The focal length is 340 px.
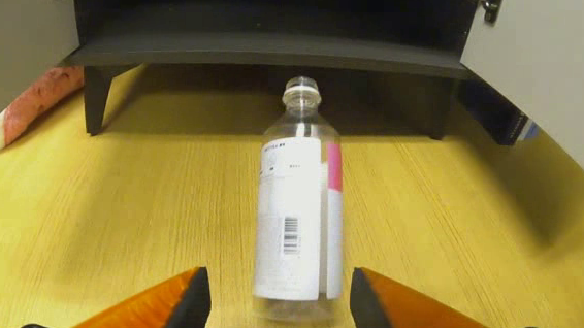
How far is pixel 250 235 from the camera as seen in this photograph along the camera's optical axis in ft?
0.928

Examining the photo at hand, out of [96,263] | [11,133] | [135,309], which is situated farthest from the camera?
[11,133]

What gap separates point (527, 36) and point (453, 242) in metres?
0.241

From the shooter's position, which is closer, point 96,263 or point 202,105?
point 96,263

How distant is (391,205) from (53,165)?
1.241 ft

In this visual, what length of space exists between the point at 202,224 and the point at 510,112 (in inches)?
17.50

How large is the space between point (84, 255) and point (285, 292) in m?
0.185

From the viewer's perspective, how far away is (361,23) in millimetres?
440

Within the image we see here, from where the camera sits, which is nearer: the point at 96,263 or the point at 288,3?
the point at 96,263

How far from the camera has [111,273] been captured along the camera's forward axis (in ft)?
0.751

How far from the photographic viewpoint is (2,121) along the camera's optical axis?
28.7 centimetres

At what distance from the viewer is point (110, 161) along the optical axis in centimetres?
32.8

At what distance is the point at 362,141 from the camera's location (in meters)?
0.408

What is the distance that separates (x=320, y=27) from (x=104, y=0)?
0.948 feet

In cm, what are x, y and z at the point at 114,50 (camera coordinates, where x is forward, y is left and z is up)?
(27.3, 17.6, 12.5)

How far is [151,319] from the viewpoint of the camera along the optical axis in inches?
3.88

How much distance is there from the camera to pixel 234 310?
0.226m

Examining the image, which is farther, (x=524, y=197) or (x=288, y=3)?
(x=288, y=3)

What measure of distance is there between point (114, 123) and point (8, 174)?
0.530 ft

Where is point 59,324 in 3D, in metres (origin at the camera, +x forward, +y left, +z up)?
(0.180, 0.178, -0.147)

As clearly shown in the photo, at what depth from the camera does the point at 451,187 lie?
14.03 inches

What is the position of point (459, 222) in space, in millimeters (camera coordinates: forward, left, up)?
(316, -178, -73)

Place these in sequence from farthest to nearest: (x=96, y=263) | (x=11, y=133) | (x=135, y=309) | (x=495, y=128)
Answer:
(x=495, y=128)
(x=11, y=133)
(x=96, y=263)
(x=135, y=309)
